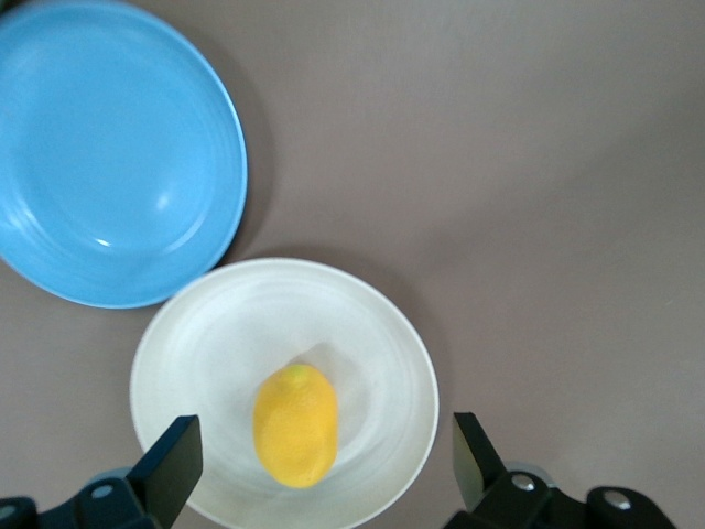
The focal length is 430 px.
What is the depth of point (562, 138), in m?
0.295
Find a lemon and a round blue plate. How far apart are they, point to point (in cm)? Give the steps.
Lemon: pixel (294, 418), depth ~ 27.4 cm
Round blue plate: pixel (123, 159), depth ~ 29.8 cm
Offset across the image ~ 21.3 cm
Depth offset = 29.8 - 27.4 = 2.4 cm
Straight-line distance = sqrt(offset across the image**2 + depth offset**2) = sqrt(21.3**2 + 2.4**2) = 21.4 cm
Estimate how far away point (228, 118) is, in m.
0.280
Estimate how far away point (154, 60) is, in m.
0.280
